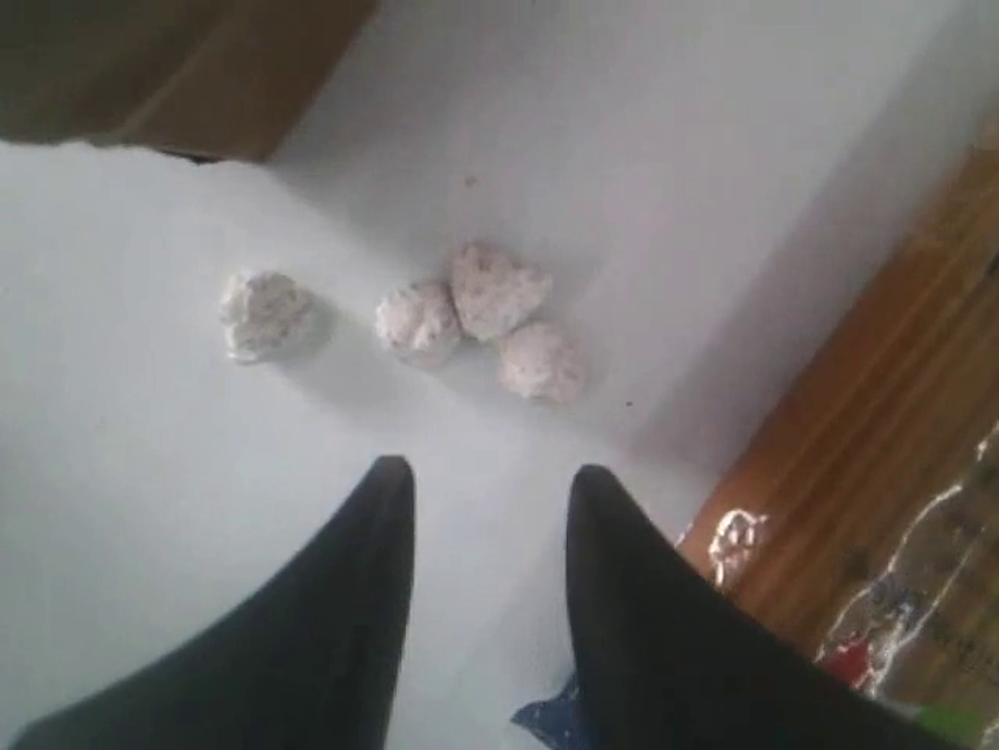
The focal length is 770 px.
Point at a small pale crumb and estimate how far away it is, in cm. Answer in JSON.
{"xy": [417, 328], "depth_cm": 15.9}
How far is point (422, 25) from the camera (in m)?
0.158
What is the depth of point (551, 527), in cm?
16.4
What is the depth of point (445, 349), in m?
0.160
